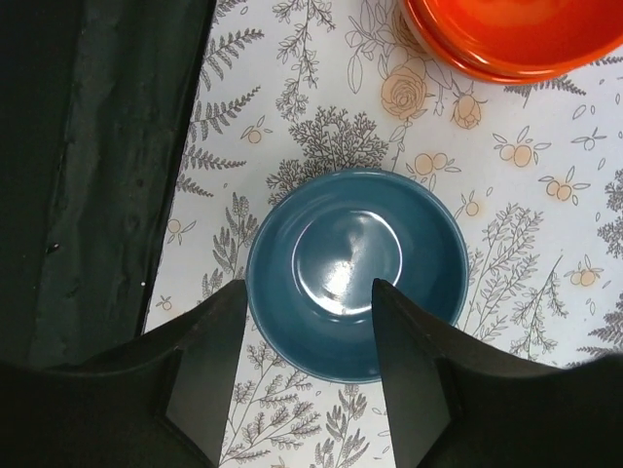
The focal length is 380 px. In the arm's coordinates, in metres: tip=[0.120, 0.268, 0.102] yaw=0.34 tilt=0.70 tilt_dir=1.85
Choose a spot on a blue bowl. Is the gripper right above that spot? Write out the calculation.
Blue bowl: pixel (355, 226)
Spot straight below the gripper: (302, 246)
Gap right in the picture ≈ 0.032 m
Gap up in the picture ≈ 0.012 m
Picture right, in the arm's axes = (cos(yaw), sin(yaw)) = (cos(0.34), sin(0.34)) = (0.943, 0.333)
Picture up, in the arm's axes = (-sin(yaw), cos(yaw)) = (-0.333, 0.943)
Move = gap right * picture right + gap up * picture up = 0.032 * (0.943, 0.333) + 0.012 * (-0.333, 0.943) = (0.026, 0.022) m
Target = tip + move = (0.120, 0.268) + (0.026, 0.022) = (0.146, 0.290) m
Length of the move = sqrt(0.026^2 + 0.022^2) = 0.034 m
Lined up (within 0.02 m)? 0.034 >= 0.02, so no
